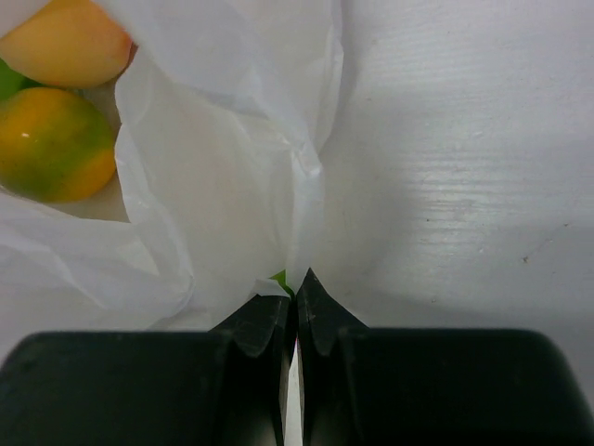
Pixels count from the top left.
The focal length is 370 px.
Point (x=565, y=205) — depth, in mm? around 124 mm
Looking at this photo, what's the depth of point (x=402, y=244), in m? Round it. around 0.15 m
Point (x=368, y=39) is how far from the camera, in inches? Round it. around 6 in
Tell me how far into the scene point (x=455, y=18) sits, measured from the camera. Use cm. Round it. around 14 cm
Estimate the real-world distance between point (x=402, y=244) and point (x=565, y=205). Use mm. around 57 mm
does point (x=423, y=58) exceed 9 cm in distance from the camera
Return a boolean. true
